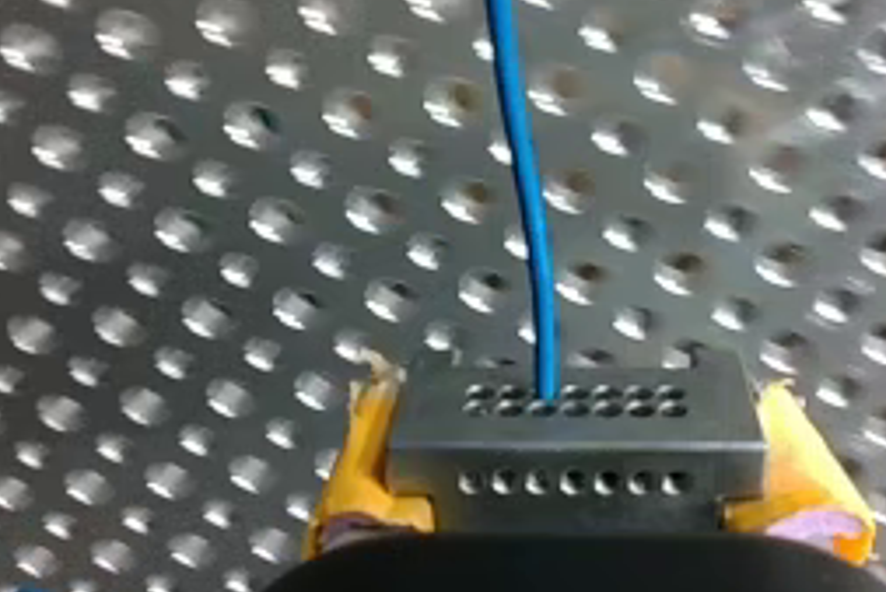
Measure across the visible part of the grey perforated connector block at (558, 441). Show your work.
Physical span ≈ 4.1 cm
Endpoints: (390, 441), (761, 441)
Span in pixels = 761 − 390 = 371 px
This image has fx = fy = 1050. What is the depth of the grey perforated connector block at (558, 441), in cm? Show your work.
Depth = focal length × physical span / span in pixels = 1050 × 4.1 / 371 = 11.6 cm
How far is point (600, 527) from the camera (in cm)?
11.6
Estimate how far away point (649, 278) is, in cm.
21.2
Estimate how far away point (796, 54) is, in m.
0.191
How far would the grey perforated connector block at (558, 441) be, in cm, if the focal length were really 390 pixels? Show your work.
Depth = focal length × physical span / span in pixels = 390 × 4.1 / 371 = 4.3 cm
